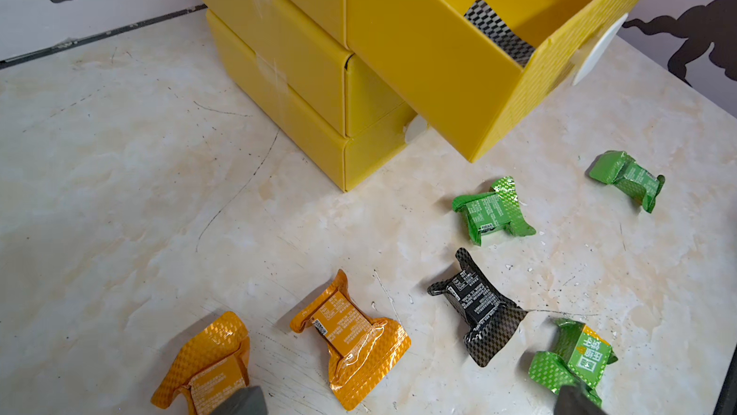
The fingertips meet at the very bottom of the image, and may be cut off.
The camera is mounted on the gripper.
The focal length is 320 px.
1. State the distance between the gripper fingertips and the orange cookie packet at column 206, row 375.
19.2 cm
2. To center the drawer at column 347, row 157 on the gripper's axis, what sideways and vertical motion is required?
Left 4.8 cm and up 1.4 cm
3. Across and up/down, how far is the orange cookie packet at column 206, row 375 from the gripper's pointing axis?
Left 13.8 cm and down 9.9 cm
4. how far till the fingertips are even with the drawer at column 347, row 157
21.0 cm
